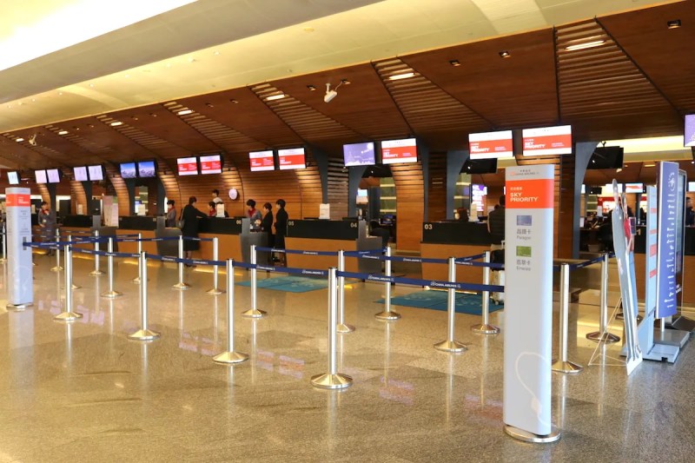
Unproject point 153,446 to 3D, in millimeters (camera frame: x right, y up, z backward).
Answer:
(-1117, -1235, -3189)

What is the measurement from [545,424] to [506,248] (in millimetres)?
1073

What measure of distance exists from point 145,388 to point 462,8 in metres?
6.07

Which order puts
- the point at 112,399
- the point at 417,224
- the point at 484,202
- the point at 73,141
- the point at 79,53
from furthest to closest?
1. the point at 484,202
2. the point at 73,141
3. the point at 417,224
4. the point at 79,53
5. the point at 112,399

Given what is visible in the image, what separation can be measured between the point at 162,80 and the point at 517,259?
10.4m

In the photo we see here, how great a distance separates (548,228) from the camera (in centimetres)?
325

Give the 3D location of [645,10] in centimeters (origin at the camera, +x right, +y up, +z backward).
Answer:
(334, 248, -622)

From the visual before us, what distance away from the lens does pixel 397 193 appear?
14500mm

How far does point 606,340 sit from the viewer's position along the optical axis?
231 inches

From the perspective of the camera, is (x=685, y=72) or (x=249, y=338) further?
(x=685, y=72)

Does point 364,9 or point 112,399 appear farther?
point 364,9

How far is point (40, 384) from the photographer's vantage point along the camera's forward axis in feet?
14.0

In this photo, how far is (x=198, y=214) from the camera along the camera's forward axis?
518 inches

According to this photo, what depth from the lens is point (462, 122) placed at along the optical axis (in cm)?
1120

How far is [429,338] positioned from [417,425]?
2392 mm

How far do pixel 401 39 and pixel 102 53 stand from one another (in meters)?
4.33

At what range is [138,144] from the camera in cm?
1714

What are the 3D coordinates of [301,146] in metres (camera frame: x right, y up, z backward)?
(-1.21, 2.21, -14.39)

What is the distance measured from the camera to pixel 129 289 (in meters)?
9.05

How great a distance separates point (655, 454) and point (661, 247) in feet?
9.05

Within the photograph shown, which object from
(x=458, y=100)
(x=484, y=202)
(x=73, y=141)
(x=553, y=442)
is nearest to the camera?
(x=553, y=442)

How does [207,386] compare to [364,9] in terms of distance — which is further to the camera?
[364,9]

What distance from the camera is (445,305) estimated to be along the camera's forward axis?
7770 mm
